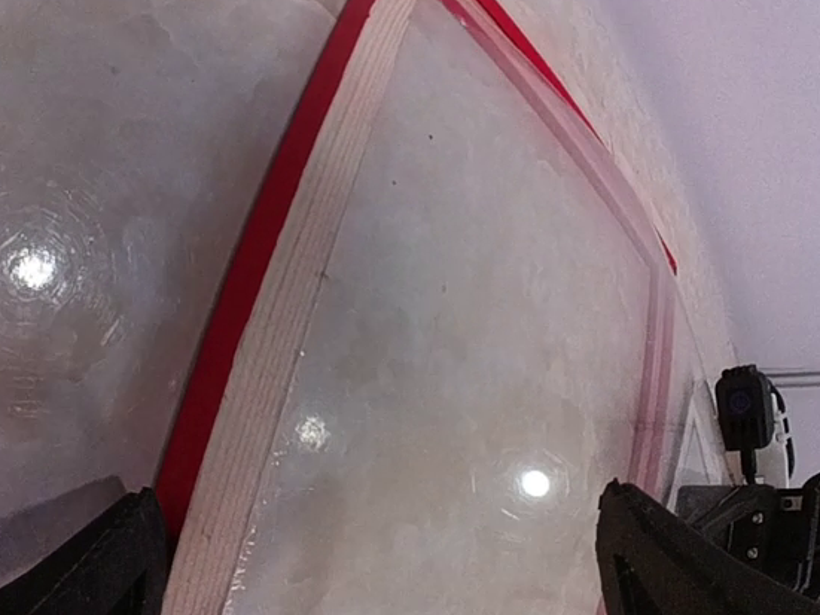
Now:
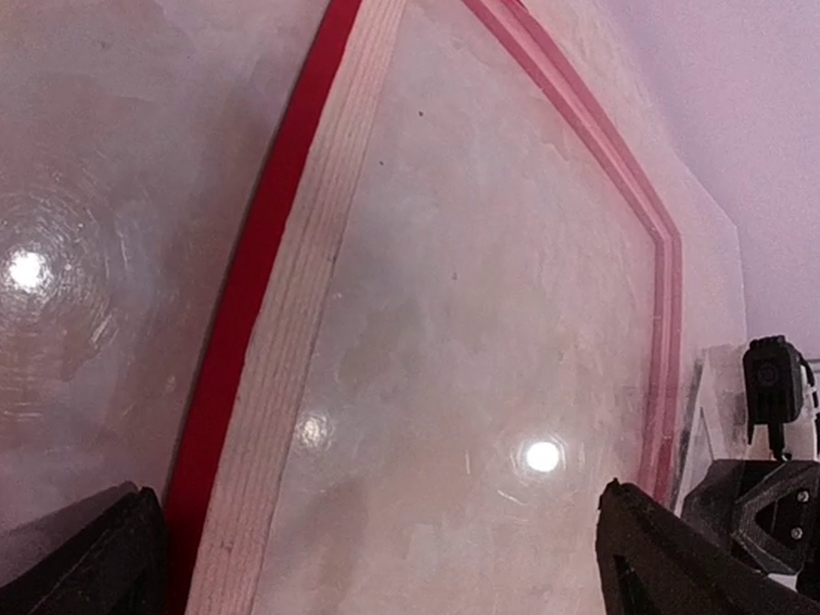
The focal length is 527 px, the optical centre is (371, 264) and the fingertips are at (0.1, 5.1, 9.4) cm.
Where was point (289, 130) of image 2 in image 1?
[287, 150]
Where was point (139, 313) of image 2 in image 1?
[144, 320]
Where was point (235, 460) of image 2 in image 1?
[219, 456]
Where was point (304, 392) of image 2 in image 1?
[288, 395]
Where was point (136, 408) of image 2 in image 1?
[139, 407]
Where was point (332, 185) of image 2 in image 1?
[324, 203]
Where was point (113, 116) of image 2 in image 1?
[122, 137]
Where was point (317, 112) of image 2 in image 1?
[314, 134]
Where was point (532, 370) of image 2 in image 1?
[519, 378]
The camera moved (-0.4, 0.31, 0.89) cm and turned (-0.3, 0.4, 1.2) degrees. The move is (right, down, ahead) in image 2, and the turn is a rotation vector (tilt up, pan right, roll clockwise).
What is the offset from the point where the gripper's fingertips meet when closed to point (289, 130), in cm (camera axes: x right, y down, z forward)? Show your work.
In image 1: (287, 150)
Lens distortion: small
With the camera's turn undone = (287, 150) rotated by (0.3, -0.4, -1.2) degrees = (281, 149)
Parallax in y = 149 - 130 = 19 px
Pixels from centre = 149 - 264 = -115 px
Depth = (focal length * move down - pixels from centre * move ahead) / parallax = (527 * 0.31 - (-115) * 0.89) / 19 = (163.37 - (-102.35)) / 19 = 265.72 / 19 = 14.0 cm
Right of the camera: about -2.2 cm
Down from the camera: about -3.7 cm
From the fingertips = (right, down, depth) - fingertips = (-2.2, -3.7, 14.0) - (0.1, 5.1, 9.4) = (-2.3, -8.8, 4.6) cm
Between the fingers? no
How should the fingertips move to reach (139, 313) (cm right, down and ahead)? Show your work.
In image 1: (144, 320)
Lens distortion: too large to triangulate
Estimated depth: about 10.5 cm
Right of the camera: about -5.0 cm
Down from the camera: about 1.0 cm
From the fingertips = (right, down, depth) - fingertips = (-5.0, 1.0, 10.5) - (0.1, 5.1, 9.4) = (-5.1, -4.1, 1.1) cm
Between the fingers? no
